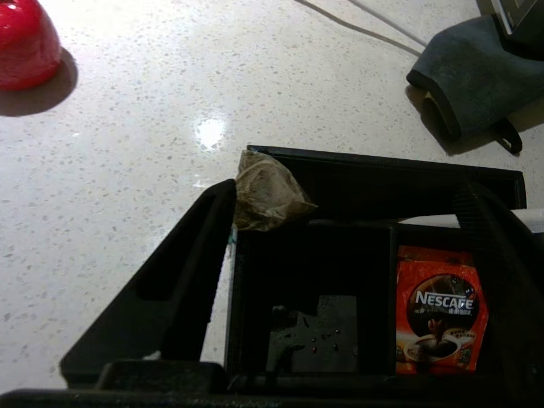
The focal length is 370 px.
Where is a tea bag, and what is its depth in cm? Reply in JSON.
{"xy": [265, 193], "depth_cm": 16.8}
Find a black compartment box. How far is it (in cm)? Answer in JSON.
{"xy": [385, 170], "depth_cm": 20.1}
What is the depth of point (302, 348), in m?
0.231
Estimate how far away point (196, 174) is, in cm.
28.4
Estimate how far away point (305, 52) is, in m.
0.355
